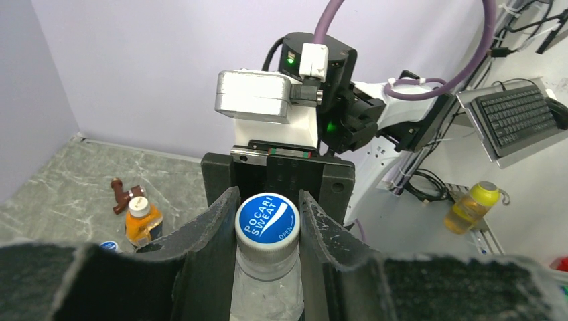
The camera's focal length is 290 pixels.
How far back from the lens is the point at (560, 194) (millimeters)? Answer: 1268 mm
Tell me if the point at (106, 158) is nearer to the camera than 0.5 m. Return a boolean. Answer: false
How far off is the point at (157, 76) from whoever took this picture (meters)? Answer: 0.749 m
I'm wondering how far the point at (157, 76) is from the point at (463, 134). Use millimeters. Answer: 846 mm
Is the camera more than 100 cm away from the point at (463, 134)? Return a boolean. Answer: false
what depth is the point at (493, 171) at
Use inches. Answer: 46.1 in
